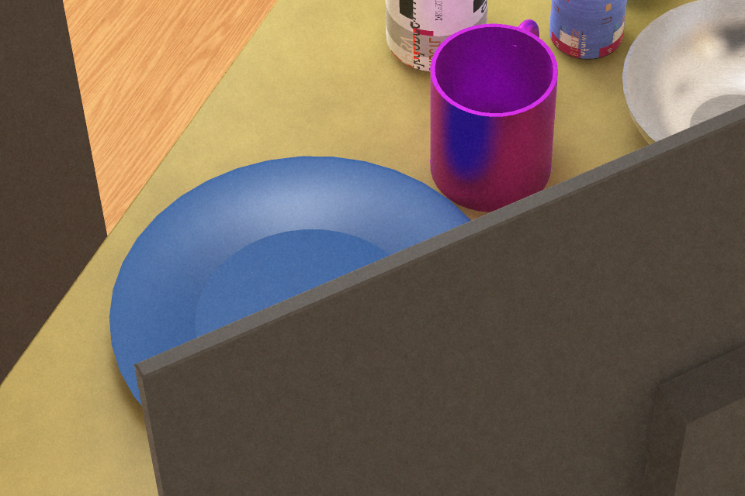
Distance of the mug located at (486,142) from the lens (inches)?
54.0
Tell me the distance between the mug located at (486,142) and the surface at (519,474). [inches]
16.3
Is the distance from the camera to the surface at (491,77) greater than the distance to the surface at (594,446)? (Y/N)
Y
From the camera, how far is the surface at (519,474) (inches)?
39.2
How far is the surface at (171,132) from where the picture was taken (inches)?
104.4
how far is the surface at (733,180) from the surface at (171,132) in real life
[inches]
71.0
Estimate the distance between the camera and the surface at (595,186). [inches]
33.5
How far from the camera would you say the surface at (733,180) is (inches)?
35.4
